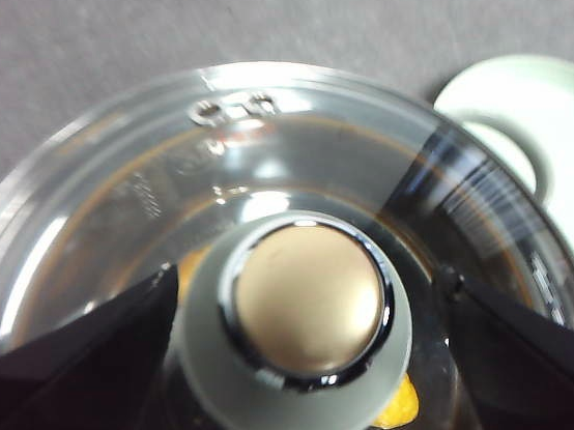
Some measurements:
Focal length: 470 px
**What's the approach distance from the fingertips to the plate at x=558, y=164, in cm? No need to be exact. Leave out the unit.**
24

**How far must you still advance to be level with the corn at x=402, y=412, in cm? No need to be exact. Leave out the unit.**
5

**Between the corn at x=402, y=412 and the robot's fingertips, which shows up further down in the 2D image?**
the corn at x=402, y=412

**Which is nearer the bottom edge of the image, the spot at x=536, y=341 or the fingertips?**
the spot at x=536, y=341

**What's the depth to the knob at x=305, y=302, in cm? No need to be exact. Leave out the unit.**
12

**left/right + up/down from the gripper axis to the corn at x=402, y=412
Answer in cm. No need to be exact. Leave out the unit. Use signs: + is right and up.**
[4, -10]

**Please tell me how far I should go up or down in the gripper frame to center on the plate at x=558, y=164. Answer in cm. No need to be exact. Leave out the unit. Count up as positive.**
-5

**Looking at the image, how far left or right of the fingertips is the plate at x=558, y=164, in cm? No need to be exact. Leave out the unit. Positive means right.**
20

